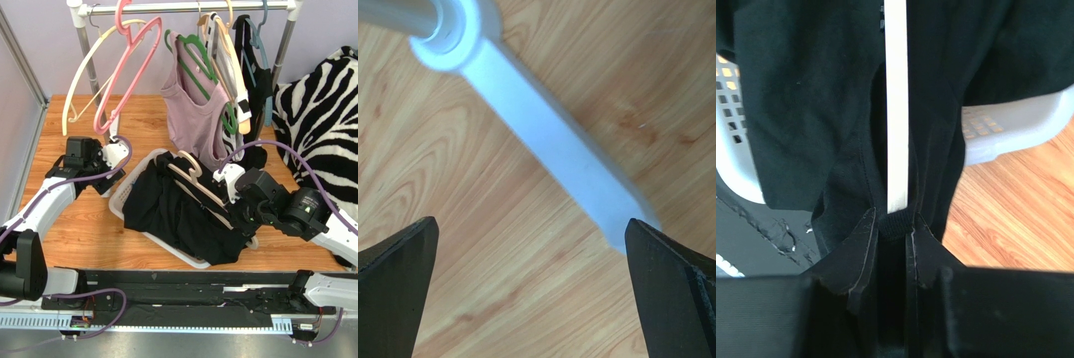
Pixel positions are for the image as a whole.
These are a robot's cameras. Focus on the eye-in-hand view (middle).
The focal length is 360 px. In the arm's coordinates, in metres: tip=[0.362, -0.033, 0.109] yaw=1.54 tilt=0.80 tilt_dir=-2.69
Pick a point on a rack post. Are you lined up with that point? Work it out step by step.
Rack post: at (359, 3)
Spot straight below the gripper: (589, 194)
Error right in the image ~ -0.087 m
Error up in the image ~ 0.097 m
Image right, in the arm's axes = (cos(yaw), sin(yaw)) = (cos(1.54), sin(1.54)) = (0.031, 1.000)
Image up, in the arm's axes = (-sin(yaw), cos(yaw)) = (-1.000, 0.031)
Move = error right * image right + error up * image up = -0.087 * (0.031, 1.000) + 0.097 * (-1.000, 0.031) = (-0.100, -0.084) m
Target = tip + move = (0.362, -0.033) + (-0.100, -0.084) = (0.262, -0.117) m
Distance to move = sqrt((-0.100)**2 + (-0.084)**2) = 0.131 m
Lined up (within 0.02 m)? 0.131 >= 0.02, so no
